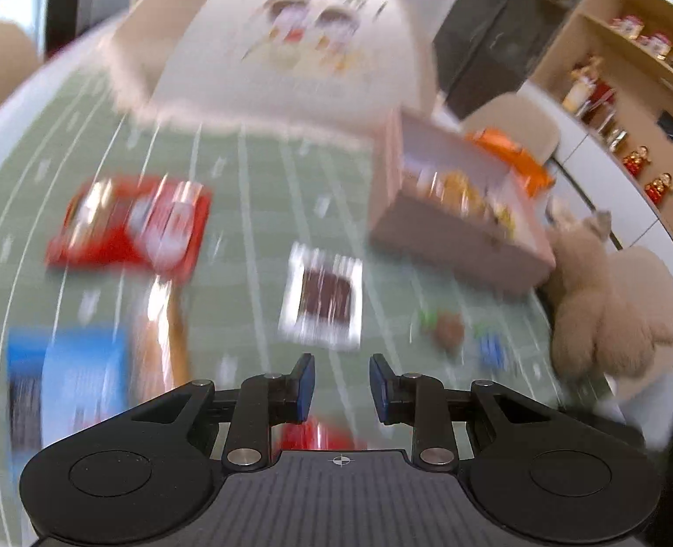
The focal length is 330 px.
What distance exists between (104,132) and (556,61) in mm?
1619

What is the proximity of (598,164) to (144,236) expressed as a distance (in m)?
1.311

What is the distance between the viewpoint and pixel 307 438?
168 mm

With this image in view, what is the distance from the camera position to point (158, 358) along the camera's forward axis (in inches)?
6.01

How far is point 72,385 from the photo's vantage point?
13.1 centimetres

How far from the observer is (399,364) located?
0.238 m

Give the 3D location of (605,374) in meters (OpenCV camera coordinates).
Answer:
(0.287, 0.105, 0.248)

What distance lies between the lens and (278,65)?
34.0 cm

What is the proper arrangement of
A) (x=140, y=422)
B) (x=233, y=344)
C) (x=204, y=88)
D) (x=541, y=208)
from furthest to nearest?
(x=541, y=208) → (x=204, y=88) → (x=233, y=344) → (x=140, y=422)

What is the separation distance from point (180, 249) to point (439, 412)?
20.3 centimetres

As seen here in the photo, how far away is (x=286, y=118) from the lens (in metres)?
0.370

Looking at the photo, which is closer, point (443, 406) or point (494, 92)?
point (443, 406)

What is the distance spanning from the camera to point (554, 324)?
329 millimetres

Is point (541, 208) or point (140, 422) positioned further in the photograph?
point (541, 208)

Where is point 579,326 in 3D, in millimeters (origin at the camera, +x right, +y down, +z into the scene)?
(260, 55, 278)

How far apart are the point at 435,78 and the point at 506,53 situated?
107.2cm

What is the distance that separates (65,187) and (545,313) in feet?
1.785

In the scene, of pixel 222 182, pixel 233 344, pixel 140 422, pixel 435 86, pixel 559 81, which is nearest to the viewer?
pixel 140 422

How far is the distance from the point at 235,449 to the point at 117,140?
0.348 m

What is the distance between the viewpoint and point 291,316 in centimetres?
23.0

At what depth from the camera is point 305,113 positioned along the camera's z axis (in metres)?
0.375

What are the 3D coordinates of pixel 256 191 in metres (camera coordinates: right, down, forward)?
(-0.074, -0.076, 0.292)

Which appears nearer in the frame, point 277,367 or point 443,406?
point 443,406
